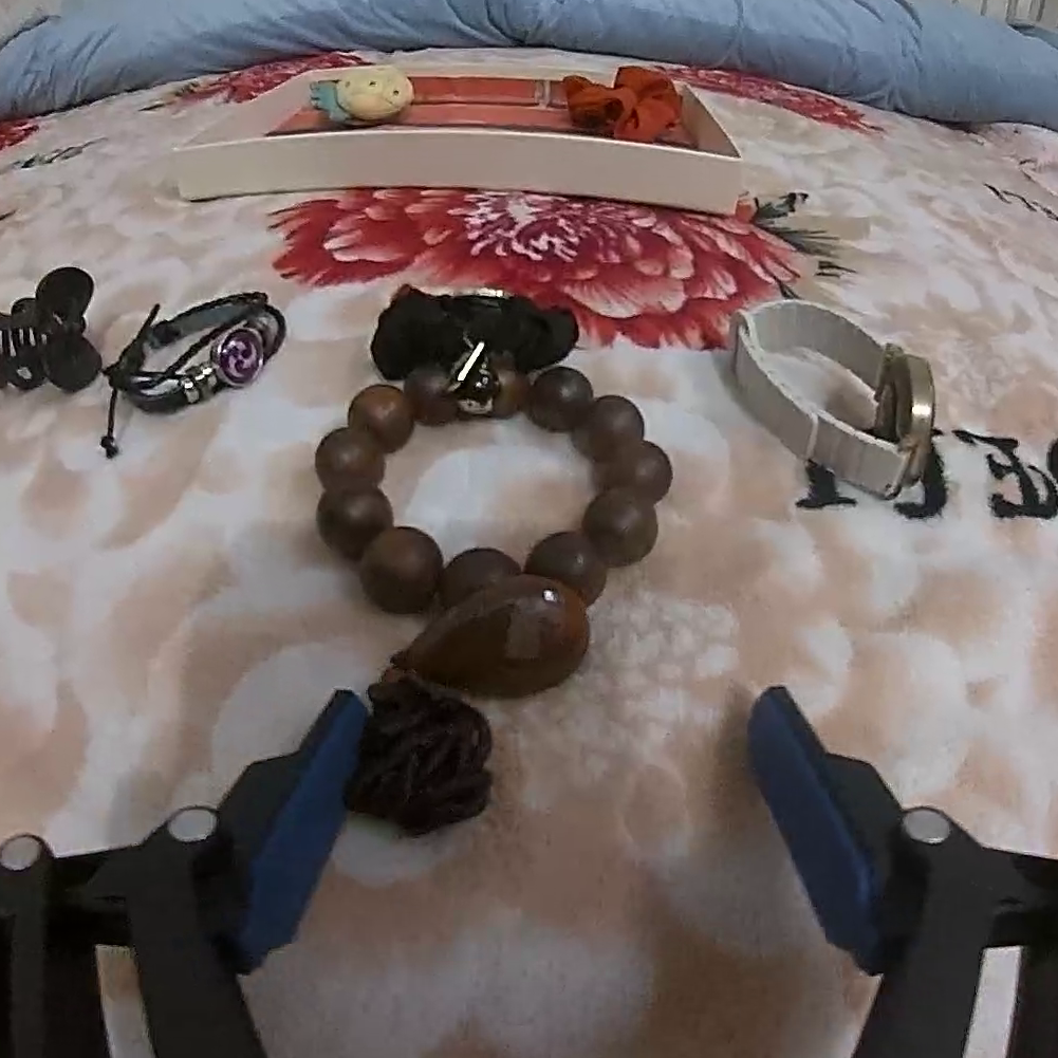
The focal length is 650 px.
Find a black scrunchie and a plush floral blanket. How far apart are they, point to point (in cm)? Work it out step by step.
Black scrunchie: at (423, 331), depth ~ 18.9 cm
Plush floral blanket: at (986, 631), depth ~ 14.9 cm
Offset across the image ~ 18.2 cm
Depth offset = 18.9 - 14.9 = 4.0 cm
Distance = sqrt(offset across the image**2 + depth offset**2) = sqrt(18.2**2 + 4.0**2) = 18.6 cm
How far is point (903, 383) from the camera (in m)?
0.179
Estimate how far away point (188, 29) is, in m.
0.604
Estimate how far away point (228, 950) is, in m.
0.055
